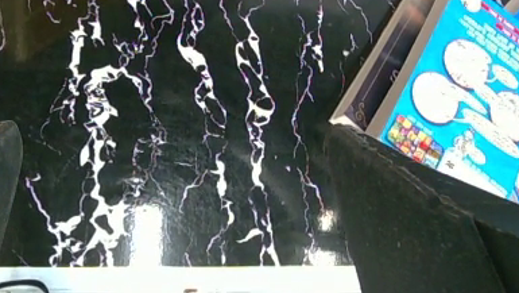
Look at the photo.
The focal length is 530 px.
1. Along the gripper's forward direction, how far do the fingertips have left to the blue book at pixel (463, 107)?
19.1 cm
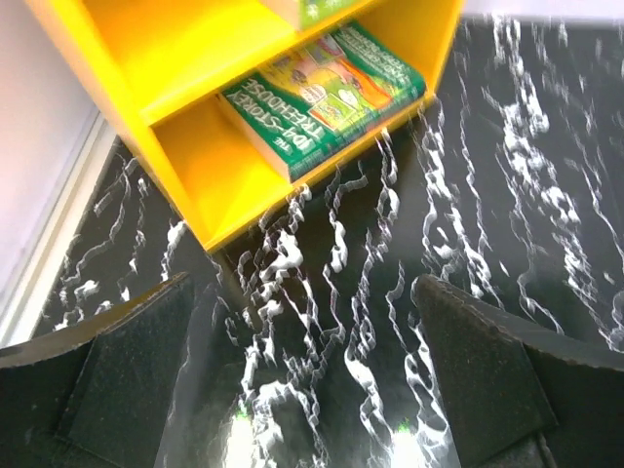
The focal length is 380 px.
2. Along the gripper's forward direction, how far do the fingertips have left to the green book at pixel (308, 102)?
29.7 cm
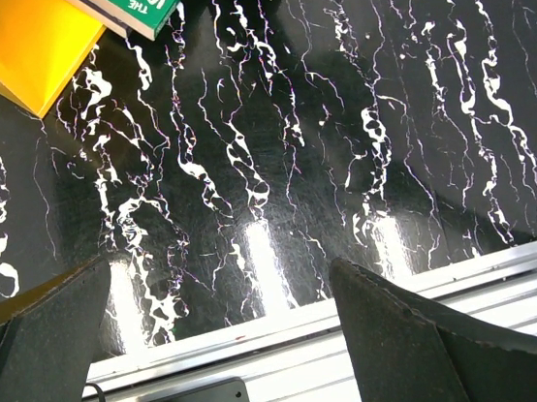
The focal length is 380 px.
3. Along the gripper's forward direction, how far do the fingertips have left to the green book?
31.8 cm
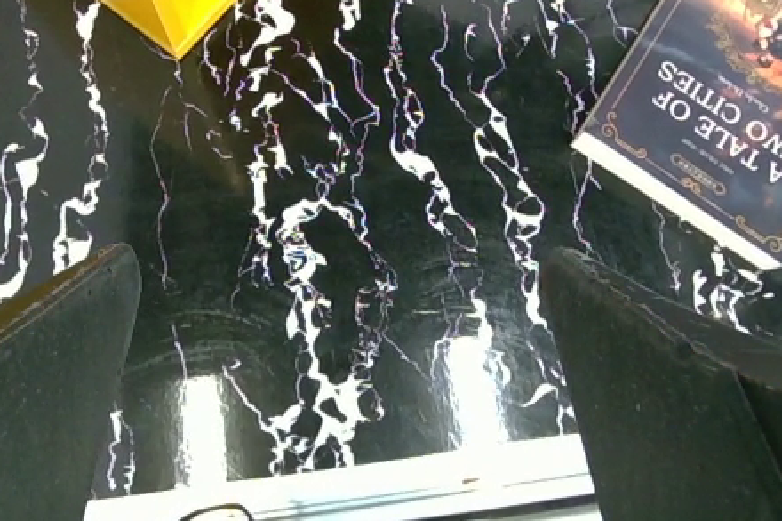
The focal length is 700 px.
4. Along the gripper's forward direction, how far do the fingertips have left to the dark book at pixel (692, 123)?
22.7 cm
